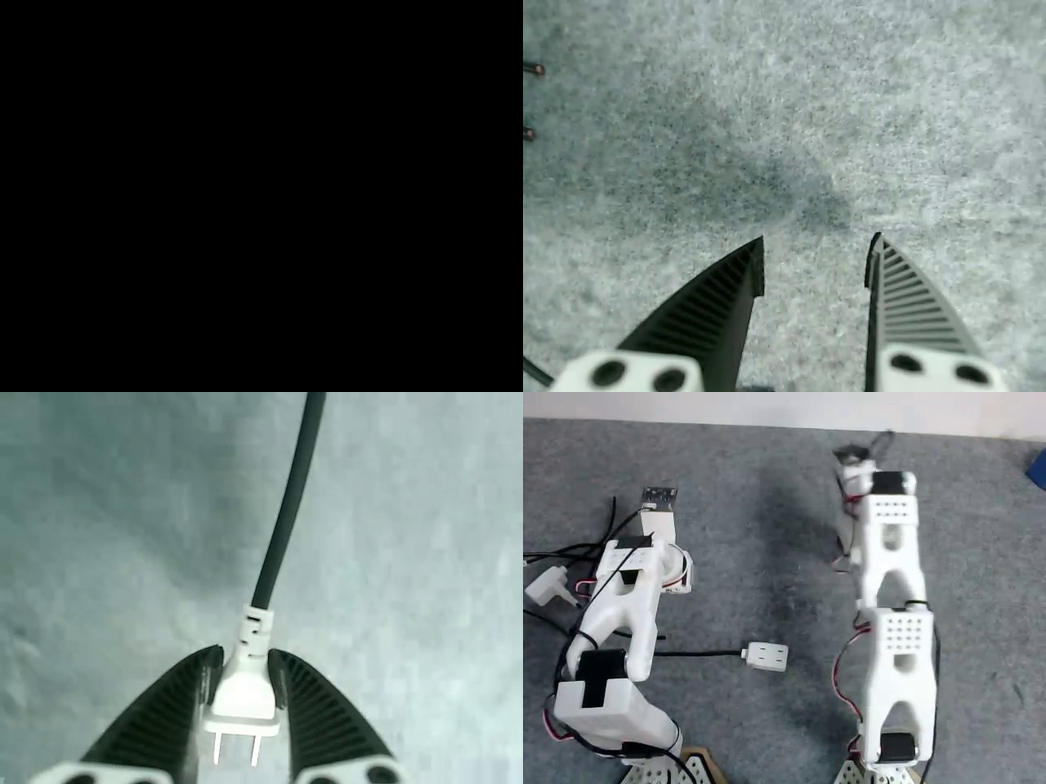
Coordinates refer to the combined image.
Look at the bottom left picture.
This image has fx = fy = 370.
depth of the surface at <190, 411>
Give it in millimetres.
132 mm
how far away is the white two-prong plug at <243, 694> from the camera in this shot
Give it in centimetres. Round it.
11 cm
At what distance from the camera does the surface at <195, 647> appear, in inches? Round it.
6 in
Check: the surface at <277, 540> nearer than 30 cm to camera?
yes
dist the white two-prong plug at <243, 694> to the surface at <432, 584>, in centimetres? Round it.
9 cm
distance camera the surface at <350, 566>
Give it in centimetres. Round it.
15 cm
